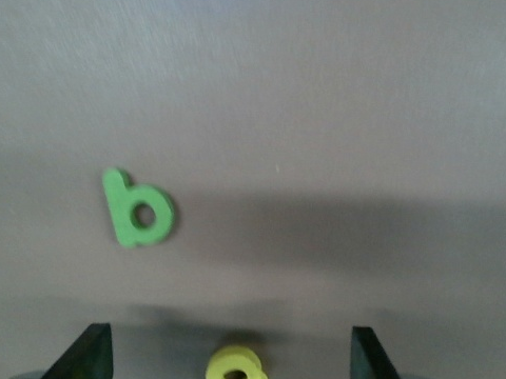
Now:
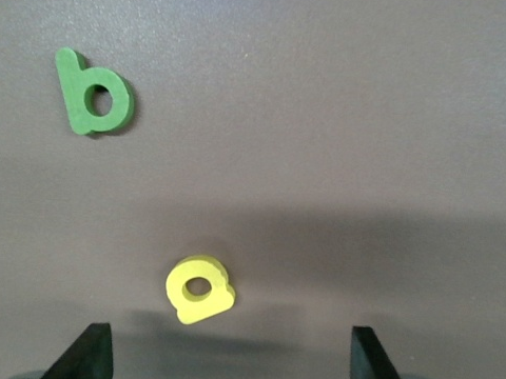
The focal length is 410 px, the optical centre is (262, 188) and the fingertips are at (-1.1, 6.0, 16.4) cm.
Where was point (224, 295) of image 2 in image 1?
out of view
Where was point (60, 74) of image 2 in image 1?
[107, 192]
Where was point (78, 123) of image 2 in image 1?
[123, 236]
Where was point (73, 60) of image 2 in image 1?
[119, 181]
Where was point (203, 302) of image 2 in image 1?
out of view
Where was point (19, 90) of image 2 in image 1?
[68, 203]
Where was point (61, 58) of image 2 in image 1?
[108, 178]
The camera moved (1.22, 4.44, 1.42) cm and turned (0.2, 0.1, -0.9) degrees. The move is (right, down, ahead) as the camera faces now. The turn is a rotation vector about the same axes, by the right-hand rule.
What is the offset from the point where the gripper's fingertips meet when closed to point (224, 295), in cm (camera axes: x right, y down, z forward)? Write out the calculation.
In image 1: out of view, so can't triangulate
Depth by eye ≈ 16.5 cm
Right of the camera = (x − centre x) × depth ÷ focal length = (224 − 262) × 16.5 ÷ 410 = -1.5 cm
Down from the camera = (y − centre y) × depth ÷ focal length = (295 − 188) × 16.5 ÷ 410 = 4.3 cm
Offset = (right, down, depth) − fingertips = (-1.5, 4.3, 16.5) − (-1.1, 6.0, 16.4) = (-0.4, -1.7, 0.1) cm
Would closing now pinch that exact spot? maybe
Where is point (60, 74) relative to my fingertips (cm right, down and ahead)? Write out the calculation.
In image 1: (107, 192)
Lens distortion: small
Corrected for the turn = (107, 192) rotated by (-0.2, -0.1, 0.9) degrees = (106, 191)
Shift in y = 191 − 74 = 117 px
Pixels from centre = 191 − 188 = 3 px
Depth = (focal length × move down − pixels from centre × move ahead) ÷ shift = (410 × 4.44 − 3 × 1.42) ÷ 117 = (1820.4 − 4.26) ÷ 117 = 1816.14 ÷ 117 = 15.5 cm
Right of the camera = (x − centre x) × depth ÷ focal length = (60 − 262) × 15.5 ÷ 410 = -7.6 cm
Down from the camera = (y − centre y) × depth ÷ focal length = (74 − 188) × 15.5 ÷ 410 = -4.3 cm
Offset = (right, down, depth) − fingertips = (-7.6, -4.3, 15.5) − (-1.1, 6.0, 16.4) = (-6.5, -10.3, -0.9) cm
Would closing now pinch that exact spot? no
